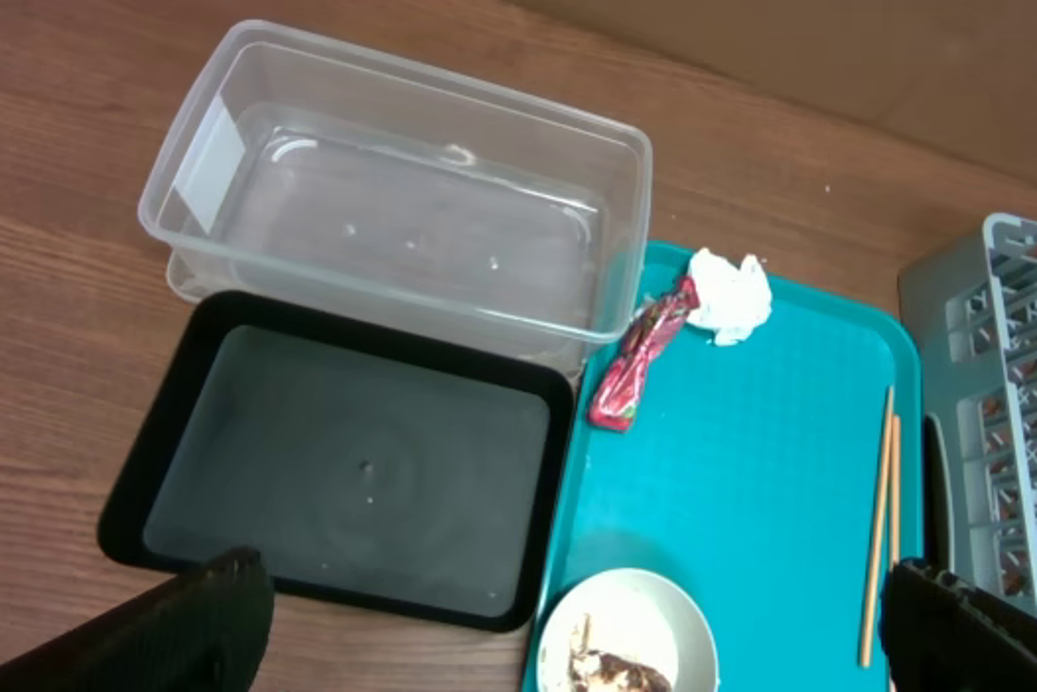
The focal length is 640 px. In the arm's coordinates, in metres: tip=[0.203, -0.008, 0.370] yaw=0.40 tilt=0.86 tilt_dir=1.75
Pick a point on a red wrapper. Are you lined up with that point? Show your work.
Red wrapper: at (620, 395)
Where the gripper would land, going straight down: (436, 603)
Error right in the picture ~ 0.126 m
Error up in the picture ~ 0.153 m
Picture right, in the arm's axes = (cos(yaw), sin(yaw)) = (cos(0.40), sin(0.40)) = (0.921, 0.389)
Picture up, in the arm's axes = (-sin(yaw), cos(yaw)) = (-0.389, 0.921)
Move = error right * picture right + error up * picture up = 0.126 * (0.921, 0.389) + 0.153 * (-0.389, 0.921) = (0.057, 0.190) m
New position = tip + move = (0.203, -0.008) + (0.057, 0.190) = (0.260, 0.182) m
Distance to move = sqrt(0.057**2 + 0.190**2) = 0.198 m
Lined up (within 0.02 m)? 0.198 >= 0.02, so no
